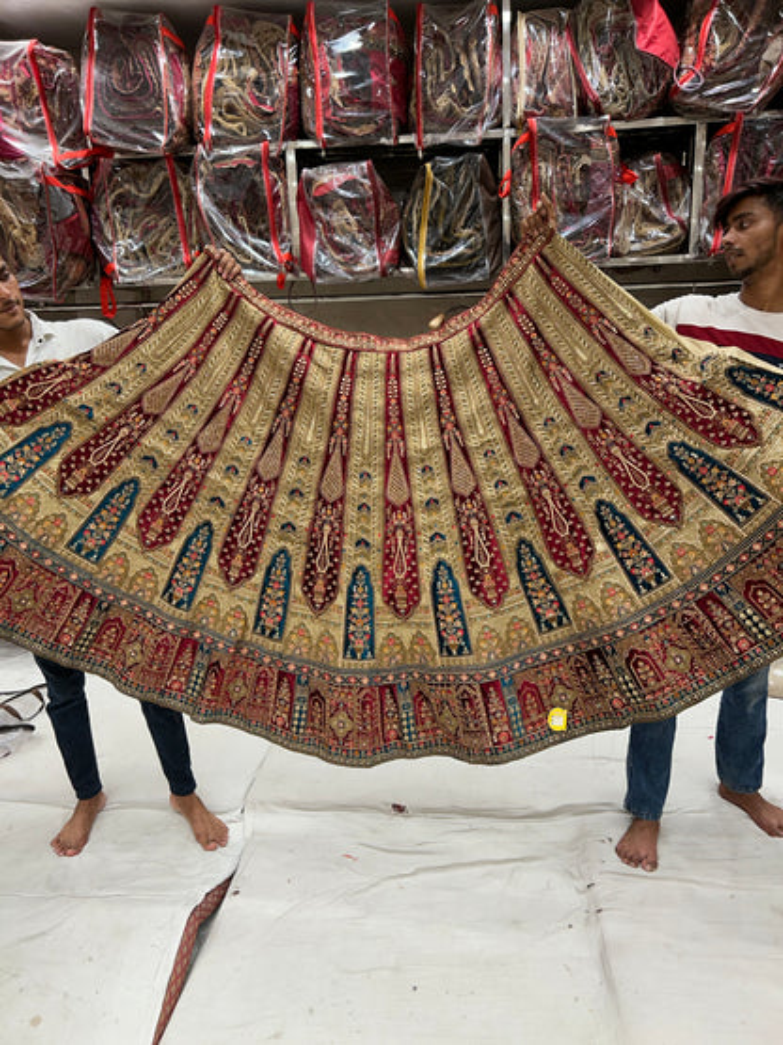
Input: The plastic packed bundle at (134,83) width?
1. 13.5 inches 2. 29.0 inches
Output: 1. 13.5 inches
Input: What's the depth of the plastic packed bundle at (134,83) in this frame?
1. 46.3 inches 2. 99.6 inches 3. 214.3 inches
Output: 2. 99.6 inches
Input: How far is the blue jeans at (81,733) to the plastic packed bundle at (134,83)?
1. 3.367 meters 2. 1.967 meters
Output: 2. 1.967 meters
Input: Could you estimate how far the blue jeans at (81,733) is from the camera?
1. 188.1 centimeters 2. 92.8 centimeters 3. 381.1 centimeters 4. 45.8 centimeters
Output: 1. 188.1 centimeters
